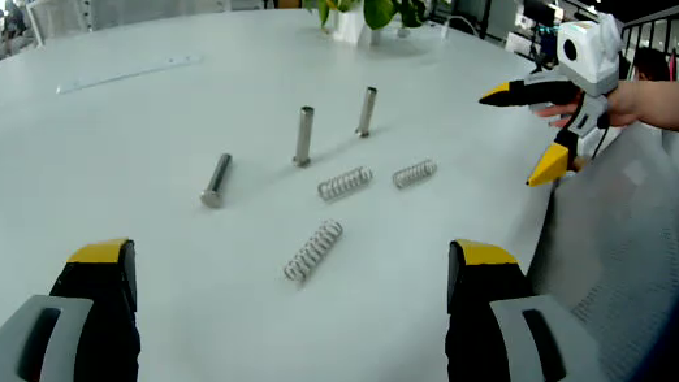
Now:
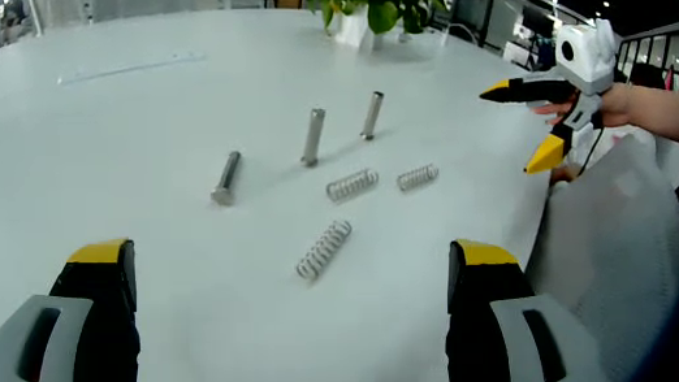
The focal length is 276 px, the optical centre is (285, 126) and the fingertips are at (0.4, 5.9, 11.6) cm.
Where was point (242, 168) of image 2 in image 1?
[232, 170]
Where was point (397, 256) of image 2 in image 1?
[391, 257]
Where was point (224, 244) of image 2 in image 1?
[213, 247]
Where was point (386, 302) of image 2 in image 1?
[380, 304]
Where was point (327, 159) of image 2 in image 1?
[319, 158]
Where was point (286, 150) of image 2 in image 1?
[279, 150]
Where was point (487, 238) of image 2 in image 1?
[487, 238]
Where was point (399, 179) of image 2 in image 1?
[395, 176]
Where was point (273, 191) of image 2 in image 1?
[264, 192]
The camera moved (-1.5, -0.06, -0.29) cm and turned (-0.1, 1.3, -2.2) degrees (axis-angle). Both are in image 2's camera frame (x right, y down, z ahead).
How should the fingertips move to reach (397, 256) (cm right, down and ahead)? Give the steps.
In image 1: (391, 257)
Lens distortion: too large to triangulate
Depth by eye: about 18.1 cm
Right of the camera: about 8.5 cm
Down from the camera: about 9.9 cm
Offset = (right, down, depth) - fingertips = (8.5, 9.9, 18.1) - (0.4, 5.9, 11.6) = (8.1, 4.0, 6.5) cm
Would the fingertips close on that exact spot? no
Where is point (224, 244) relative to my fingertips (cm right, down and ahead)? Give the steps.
In image 1: (213, 247)
Lens distortion: too large to triangulate
Depth by eye: about 18.0 cm
Right of the camera: about -4.4 cm
Down from the camera: about 8.4 cm
Offset = (right, down, depth) - fingertips = (-4.4, 8.4, 18.0) - (0.4, 5.9, 11.6) = (-4.8, 2.5, 6.4) cm
Would the fingertips close on that exact spot? no
